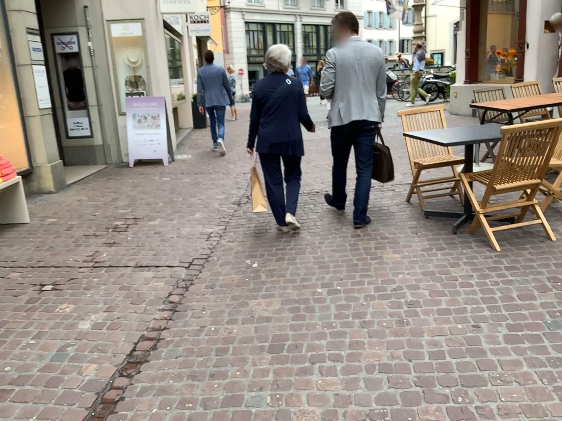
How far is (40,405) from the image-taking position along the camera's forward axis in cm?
239

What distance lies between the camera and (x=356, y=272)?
3.60 m

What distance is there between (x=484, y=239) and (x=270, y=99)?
2039mm

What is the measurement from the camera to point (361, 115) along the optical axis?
4.31m

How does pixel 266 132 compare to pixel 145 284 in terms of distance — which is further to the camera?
pixel 266 132

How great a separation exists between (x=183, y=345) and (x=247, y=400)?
673 millimetres

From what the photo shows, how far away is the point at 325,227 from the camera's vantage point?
15.2ft

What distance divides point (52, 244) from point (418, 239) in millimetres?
3267

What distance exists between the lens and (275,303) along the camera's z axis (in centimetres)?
324

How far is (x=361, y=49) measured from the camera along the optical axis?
166 inches

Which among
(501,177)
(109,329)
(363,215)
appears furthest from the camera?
(363,215)

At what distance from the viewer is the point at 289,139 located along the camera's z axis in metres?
4.26

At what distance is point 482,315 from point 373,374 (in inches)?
32.2

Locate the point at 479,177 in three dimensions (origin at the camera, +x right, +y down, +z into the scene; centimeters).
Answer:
(144, -24, 371)

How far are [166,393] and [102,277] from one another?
1662 millimetres

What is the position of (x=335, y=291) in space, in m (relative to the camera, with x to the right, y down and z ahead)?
(0.35, 0.53, 3.32)

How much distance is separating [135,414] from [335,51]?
320 cm

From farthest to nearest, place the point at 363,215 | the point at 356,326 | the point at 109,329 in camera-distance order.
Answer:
the point at 363,215, the point at 109,329, the point at 356,326

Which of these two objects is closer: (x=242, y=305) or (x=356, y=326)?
(x=356, y=326)

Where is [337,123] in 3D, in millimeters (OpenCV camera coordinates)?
(485, -753, 4386)

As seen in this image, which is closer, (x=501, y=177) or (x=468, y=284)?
(x=468, y=284)

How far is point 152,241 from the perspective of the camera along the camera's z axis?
4.60m

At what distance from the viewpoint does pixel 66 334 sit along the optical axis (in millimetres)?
3028
